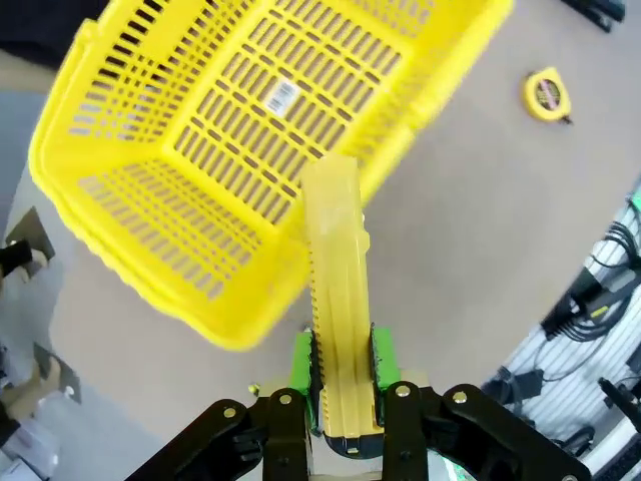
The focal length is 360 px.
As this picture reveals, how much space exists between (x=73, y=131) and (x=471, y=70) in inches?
16.93

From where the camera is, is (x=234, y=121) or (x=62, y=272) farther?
(x=62, y=272)

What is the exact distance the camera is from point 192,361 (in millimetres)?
487

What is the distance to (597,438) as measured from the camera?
610 millimetres

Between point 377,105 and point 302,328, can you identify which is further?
point 302,328

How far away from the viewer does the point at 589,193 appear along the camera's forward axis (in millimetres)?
384

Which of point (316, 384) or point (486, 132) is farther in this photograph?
point (486, 132)

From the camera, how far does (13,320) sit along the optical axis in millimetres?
1646

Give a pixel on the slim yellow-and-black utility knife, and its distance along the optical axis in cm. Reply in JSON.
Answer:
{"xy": [336, 252], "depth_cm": 13.0}

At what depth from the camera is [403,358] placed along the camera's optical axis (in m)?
0.46

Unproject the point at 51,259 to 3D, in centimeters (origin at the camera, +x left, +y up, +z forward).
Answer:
(136.9, -7.9, 149.8)

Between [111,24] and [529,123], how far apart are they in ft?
1.48

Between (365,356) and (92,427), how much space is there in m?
2.44

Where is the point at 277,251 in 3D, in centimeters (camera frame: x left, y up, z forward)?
(4.3, -0.8, 37.3)

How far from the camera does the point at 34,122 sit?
1351 mm

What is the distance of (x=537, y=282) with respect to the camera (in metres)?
0.42

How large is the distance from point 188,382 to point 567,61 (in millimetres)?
700

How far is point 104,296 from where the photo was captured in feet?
1.57
